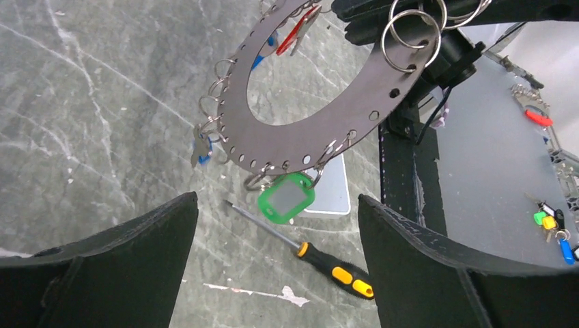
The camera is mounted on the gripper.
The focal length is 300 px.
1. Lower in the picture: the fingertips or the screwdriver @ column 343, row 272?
the screwdriver @ column 343, row 272
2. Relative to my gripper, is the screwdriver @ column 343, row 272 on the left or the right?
right
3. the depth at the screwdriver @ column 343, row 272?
~32.3 cm
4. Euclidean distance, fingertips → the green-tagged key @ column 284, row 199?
~0.7 cm
